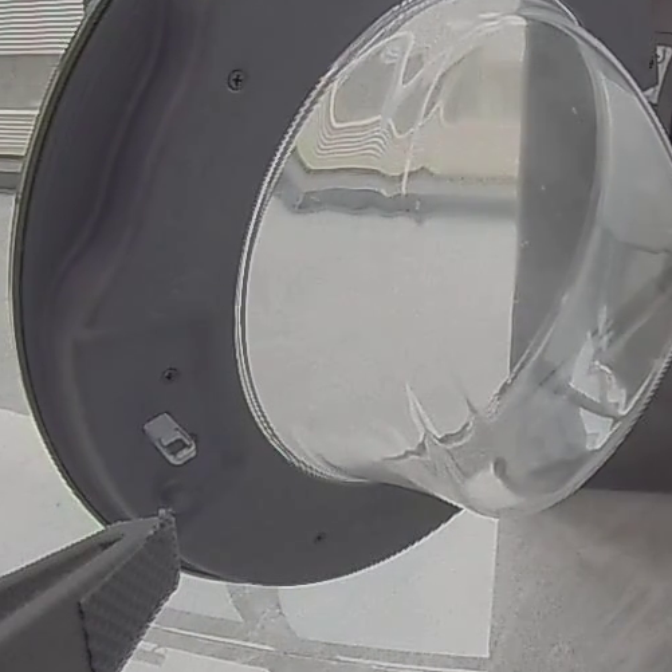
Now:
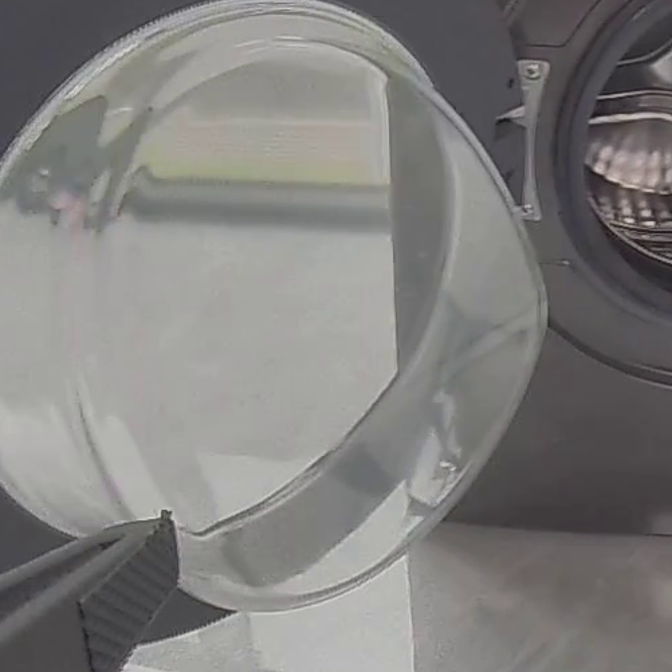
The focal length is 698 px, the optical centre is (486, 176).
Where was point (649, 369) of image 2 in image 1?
out of view
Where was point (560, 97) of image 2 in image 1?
out of view
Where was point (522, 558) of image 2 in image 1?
[615, 515]
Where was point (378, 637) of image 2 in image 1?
[486, 591]
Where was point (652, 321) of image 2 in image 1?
out of view
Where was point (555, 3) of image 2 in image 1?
out of view
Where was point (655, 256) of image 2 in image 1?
out of view
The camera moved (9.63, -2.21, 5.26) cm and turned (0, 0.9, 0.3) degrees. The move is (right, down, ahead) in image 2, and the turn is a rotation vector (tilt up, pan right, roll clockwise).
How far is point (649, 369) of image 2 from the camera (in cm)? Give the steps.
Match in image 1: out of view, so can't triangulate
Depth ≈ 60.4 cm
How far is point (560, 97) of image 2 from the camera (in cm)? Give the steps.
Match in image 1: out of view, so can't triangulate
Depth ≈ 50.5 cm
